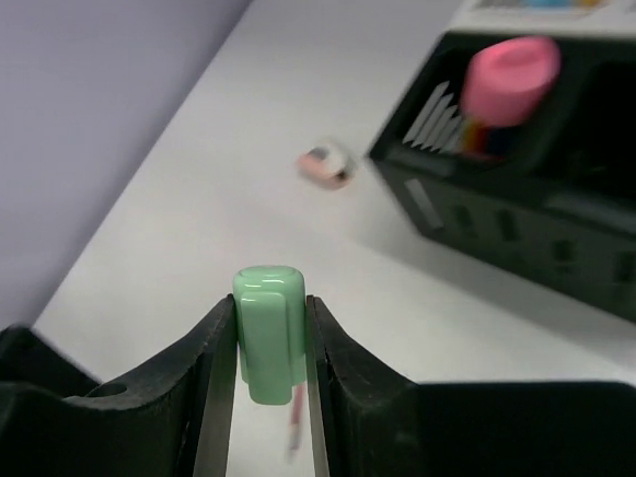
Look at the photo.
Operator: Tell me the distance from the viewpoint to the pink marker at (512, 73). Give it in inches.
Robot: approximately 9.2 in
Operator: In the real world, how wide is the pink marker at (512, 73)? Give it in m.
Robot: approximately 0.044 m
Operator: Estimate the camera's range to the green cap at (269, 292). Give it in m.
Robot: approximately 0.135 m
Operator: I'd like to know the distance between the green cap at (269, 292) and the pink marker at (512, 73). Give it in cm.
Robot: approximately 19.5 cm
